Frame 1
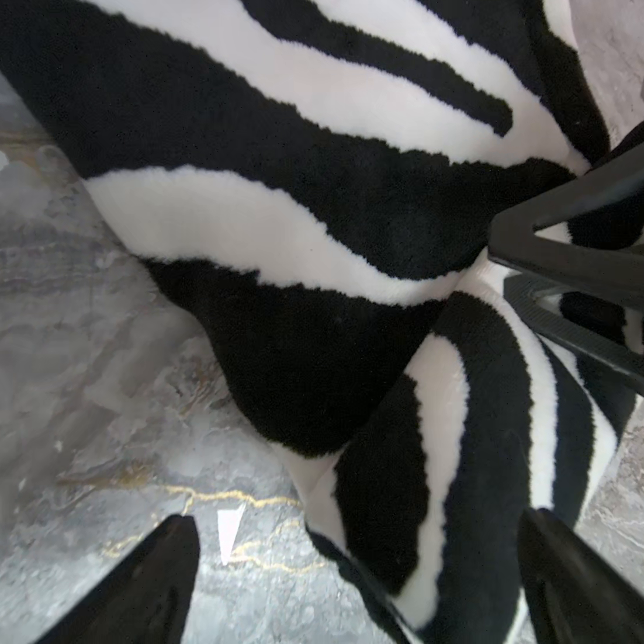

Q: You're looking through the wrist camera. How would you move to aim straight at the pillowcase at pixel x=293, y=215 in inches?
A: Jog 0.9 inches to the left and 1.9 inches up.
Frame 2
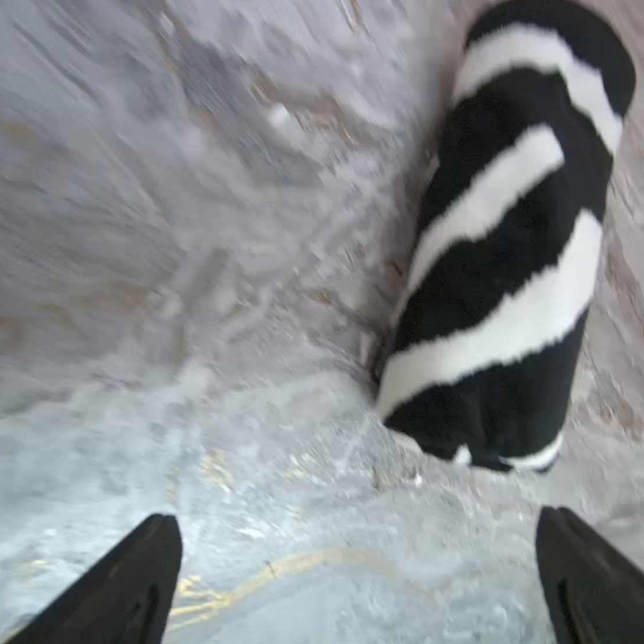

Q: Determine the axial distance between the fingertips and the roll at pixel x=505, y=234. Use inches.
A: 5.4 inches in the pointing direction.
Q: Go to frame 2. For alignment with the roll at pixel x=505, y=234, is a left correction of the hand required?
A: No
